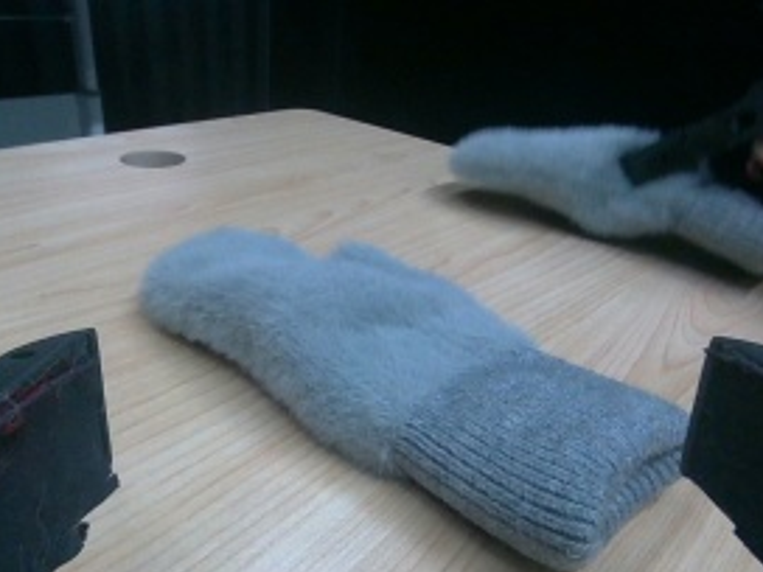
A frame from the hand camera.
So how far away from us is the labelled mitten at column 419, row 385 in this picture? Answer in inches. 7.8 inches
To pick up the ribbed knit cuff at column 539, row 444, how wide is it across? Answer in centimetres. 6.6 centimetres
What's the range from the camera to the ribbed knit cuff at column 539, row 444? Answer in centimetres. 16.5 centimetres
